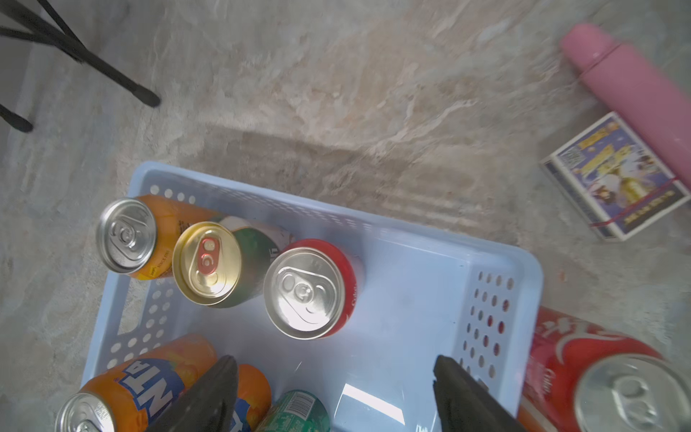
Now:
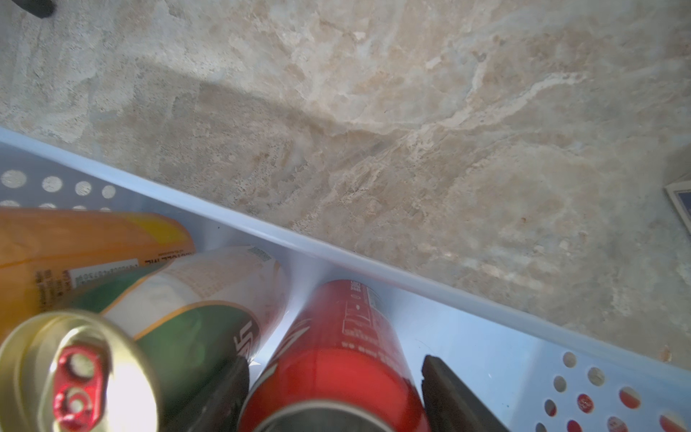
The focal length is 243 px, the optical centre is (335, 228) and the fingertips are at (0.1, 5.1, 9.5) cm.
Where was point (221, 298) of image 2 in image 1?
[262, 230]
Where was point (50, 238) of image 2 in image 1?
[181, 209]
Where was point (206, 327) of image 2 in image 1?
[257, 236]
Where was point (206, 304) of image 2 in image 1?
[256, 229]
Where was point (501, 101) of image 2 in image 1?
[426, 122]
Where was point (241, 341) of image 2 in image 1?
[272, 254]
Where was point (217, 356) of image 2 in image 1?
[262, 251]
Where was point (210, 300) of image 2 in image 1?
[258, 229]
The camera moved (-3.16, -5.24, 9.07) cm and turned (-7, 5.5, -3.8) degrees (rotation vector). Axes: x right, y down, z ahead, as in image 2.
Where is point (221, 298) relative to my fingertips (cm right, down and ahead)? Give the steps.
Same point in image 1: (262, 230)
Lens distortion: small
Without the rotation = (262, 230) rotated by (7, -5.5, 3.8) degrees = (236, 194)
Parallax in y = 194 - 298 = -104 px
Pixels from centre = 194 - 228 = -34 px
Depth = (focal length · move down - pixels from centre · move ahead) / parallax = (243 · (-5.24) - (-34) · 9.07) / (-104) = (-1273.32 - (-308.38)) / (-104) = -964.94 / (-104) = 9.3 cm
Right of the camera ≈ -4.3 cm
Down from the camera ≈ 2.5 cm
Offset = (right, down, depth) - fingertips = (-4.3, 2.5, 9.3) - (0.1, 5.1, 9.5) = (-4.4, -2.6, -0.2) cm
If I closed now, would that point be between the fingertips? no
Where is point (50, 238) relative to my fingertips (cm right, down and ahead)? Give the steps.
Same point in image 1: (181, 209)
Lens distortion: small
Without the rotation = (181, 209) rotated by (7, -5.5, 3.8) degrees = (145, 164)
Parallax in x = 145 - 50 = 95 px
Pixels from centre = 145 - 335 = -190 px
Depth = (focal length · move right - pixels from centre · move ahead) / parallax = (243 · (-3.16) - (-190) · 9.07) / 95 = (-767.88 - (-1723.3)) / 95 = 955.42 / 95 = 10.1 cm
Right of the camera = (x - centre x) · depth / focal length = (50 - 335) · 10.1 / 243 = -11.8 cm
Down from the camera = (y - centre y) · depth / focal length = (238 - 228) · 10.1 / 243 = 0.4 cm
Offset = (right, down, depth) - fingertips = (-11.8, 0.4, 10.1) - (0.1, 5.1, 9.5) = (-11.9, -4.7, 0.6) cm
If I closed now, would that point be between the fingertips? no
